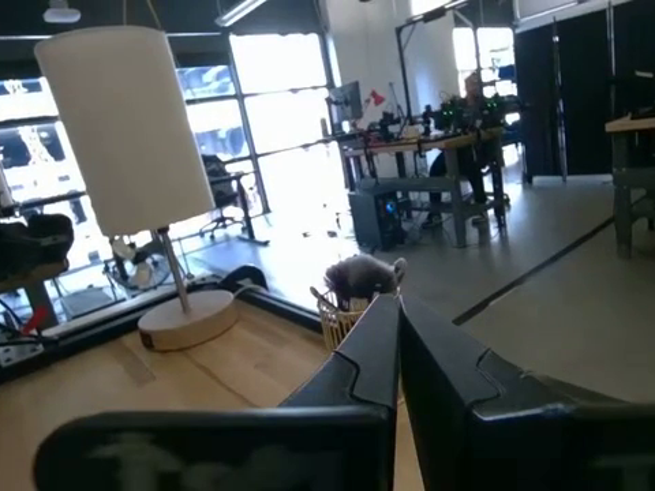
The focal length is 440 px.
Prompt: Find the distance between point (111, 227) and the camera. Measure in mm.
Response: 589 millimetres

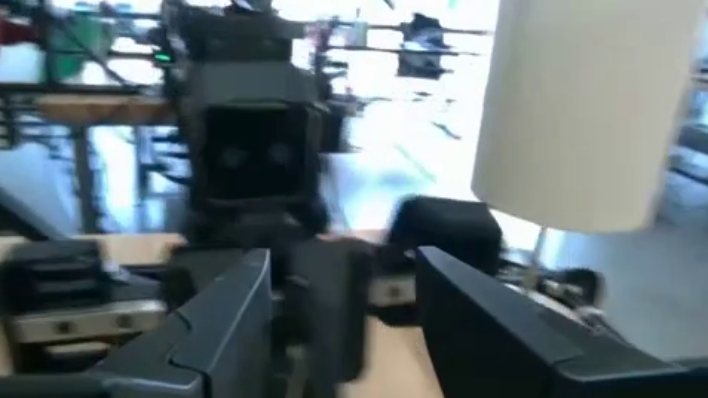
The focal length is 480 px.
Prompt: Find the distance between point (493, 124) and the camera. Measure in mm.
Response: 415 millimetres

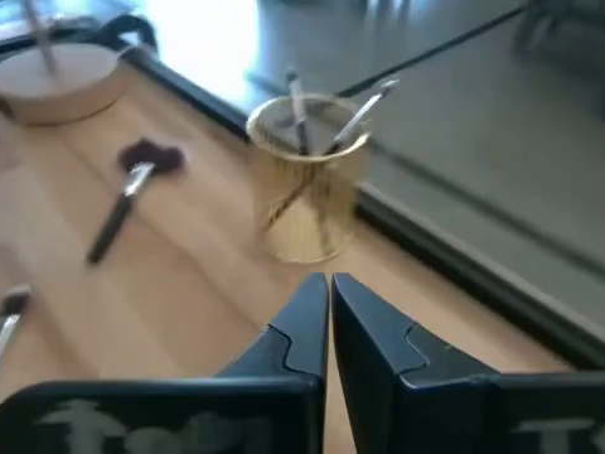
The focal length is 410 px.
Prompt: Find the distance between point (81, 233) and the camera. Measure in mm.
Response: 334 millimetres

